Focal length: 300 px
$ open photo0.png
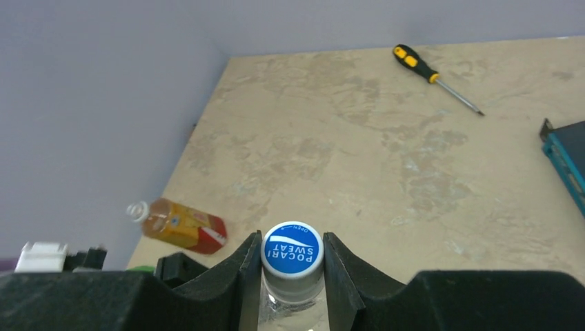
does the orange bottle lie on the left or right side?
left
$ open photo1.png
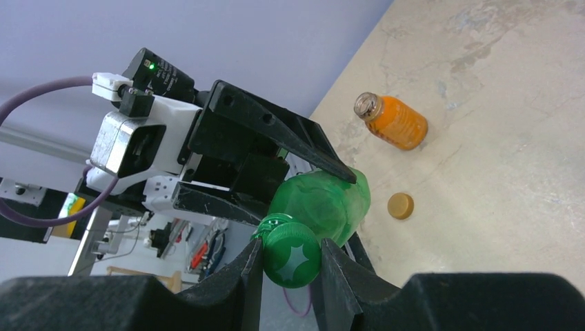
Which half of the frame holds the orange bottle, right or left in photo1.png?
right
